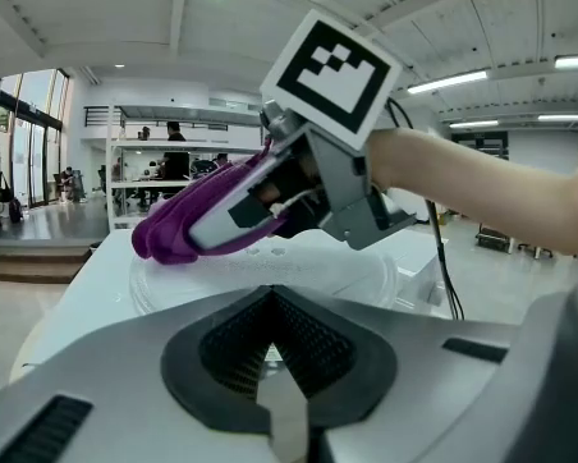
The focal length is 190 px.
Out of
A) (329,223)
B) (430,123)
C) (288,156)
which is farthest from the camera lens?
(430,123)

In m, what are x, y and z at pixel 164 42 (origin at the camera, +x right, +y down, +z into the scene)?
(-1.588, -2.376, 1.430)

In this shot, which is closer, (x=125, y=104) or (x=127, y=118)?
(x=125, y=104)

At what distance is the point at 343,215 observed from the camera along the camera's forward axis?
0.466 ft

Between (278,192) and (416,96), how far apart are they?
497.4 centimetres

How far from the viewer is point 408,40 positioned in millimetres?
1512

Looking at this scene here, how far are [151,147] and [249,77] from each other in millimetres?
1786

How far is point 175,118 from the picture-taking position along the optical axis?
1925mm

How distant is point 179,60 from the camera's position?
5.483 ft

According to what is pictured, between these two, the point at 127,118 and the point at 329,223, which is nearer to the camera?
the point at 329,223

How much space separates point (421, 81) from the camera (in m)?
2.461

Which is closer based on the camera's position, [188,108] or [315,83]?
[315,83]

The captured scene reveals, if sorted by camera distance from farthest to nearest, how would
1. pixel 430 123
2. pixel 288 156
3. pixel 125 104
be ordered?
pixel 430 123
pixel 125 104
pixel 288 156

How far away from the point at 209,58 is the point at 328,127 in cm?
307.9

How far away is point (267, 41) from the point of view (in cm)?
174.9

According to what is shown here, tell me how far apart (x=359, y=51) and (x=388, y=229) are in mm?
132

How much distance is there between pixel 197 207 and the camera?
0.146 meters

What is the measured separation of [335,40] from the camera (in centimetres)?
7.8

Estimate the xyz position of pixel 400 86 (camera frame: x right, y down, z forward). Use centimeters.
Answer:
(223.7, -264.4, 279.4)

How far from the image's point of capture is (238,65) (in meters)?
2.080

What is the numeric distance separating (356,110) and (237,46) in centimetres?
302.2

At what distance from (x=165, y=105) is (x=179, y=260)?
2.253 meters

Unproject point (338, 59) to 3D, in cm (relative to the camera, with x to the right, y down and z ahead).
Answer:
(3.1, -9.7, 8.3)
